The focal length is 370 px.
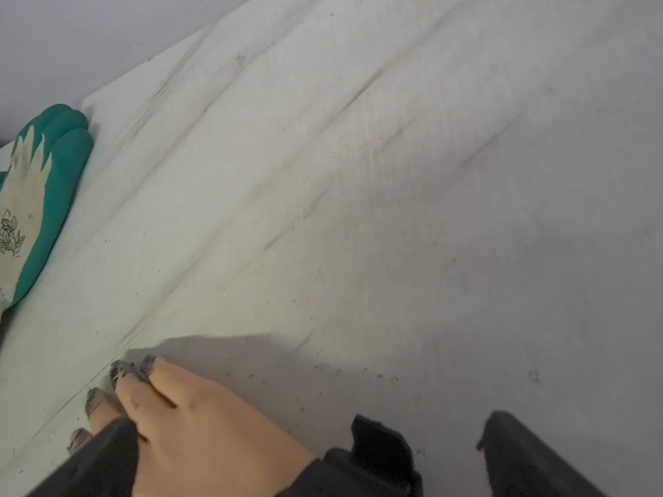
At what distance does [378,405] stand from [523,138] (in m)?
0.118

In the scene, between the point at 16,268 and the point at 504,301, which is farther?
the point at 16,268

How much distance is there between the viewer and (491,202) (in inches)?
6.10

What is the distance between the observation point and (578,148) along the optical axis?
0.147 m

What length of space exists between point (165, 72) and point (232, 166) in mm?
130

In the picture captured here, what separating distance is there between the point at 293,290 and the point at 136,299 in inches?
4.64

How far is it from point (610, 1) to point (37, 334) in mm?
389

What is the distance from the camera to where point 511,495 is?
9.1cm

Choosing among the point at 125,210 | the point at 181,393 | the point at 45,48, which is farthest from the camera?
the point at 45,48

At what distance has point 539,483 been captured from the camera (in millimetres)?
79

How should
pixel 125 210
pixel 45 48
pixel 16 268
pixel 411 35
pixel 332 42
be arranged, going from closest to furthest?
pixel 411 35 → pixel 332 42 → pixel 125 210 → pixel 16 268 → pixel 45 48

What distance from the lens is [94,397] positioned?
201mm

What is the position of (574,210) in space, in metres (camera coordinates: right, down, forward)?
(0.090, -0.014, 0.142)

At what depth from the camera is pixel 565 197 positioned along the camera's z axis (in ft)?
0.474

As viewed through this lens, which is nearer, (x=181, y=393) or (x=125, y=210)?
(x=181, y=393)

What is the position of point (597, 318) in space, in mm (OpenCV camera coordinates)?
(89, 21, 132)

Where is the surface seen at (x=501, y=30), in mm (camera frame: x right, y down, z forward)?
(79, -95, 172)

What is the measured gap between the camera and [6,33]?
29.8 cm

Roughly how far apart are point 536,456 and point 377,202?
0.115 metres

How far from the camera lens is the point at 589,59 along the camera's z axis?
0.153 meters

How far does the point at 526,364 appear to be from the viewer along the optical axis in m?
0.137

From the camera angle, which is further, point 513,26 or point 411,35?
point 411,35

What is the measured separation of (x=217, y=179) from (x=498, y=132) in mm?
159
